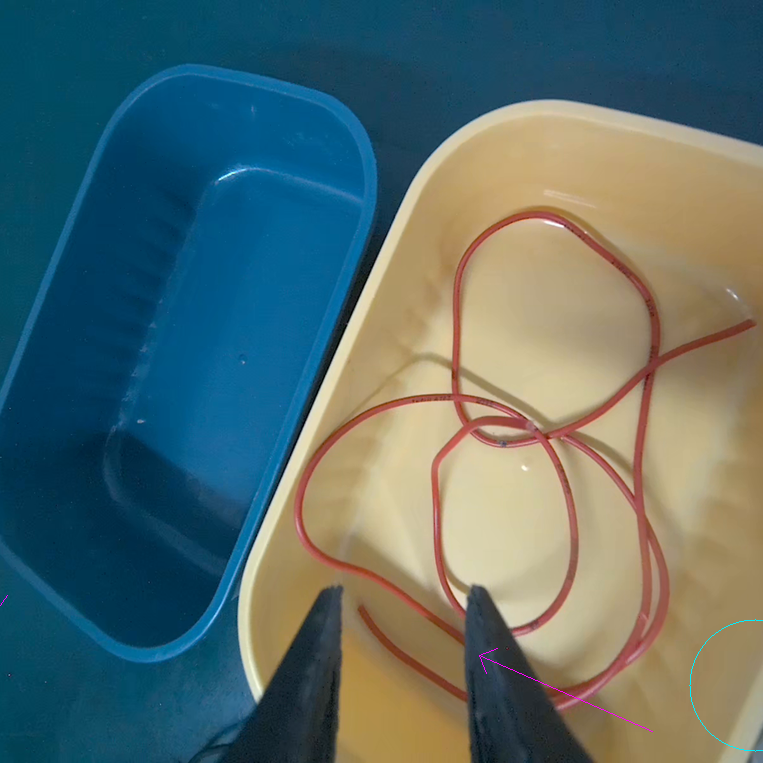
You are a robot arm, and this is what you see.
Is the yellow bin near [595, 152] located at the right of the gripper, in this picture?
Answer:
Yes
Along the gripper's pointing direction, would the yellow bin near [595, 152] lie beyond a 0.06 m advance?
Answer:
Yes
